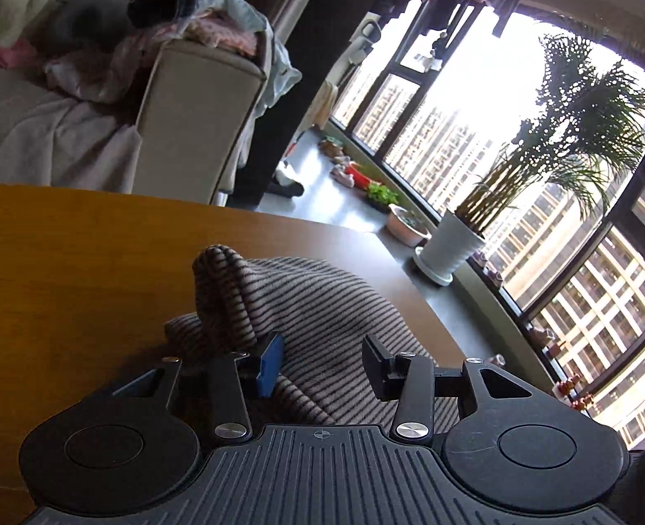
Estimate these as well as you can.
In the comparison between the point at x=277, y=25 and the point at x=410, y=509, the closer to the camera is the point at x=410, y=509.
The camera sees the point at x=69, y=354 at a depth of 5.3 in.
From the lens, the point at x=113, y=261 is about 7.9 in away.
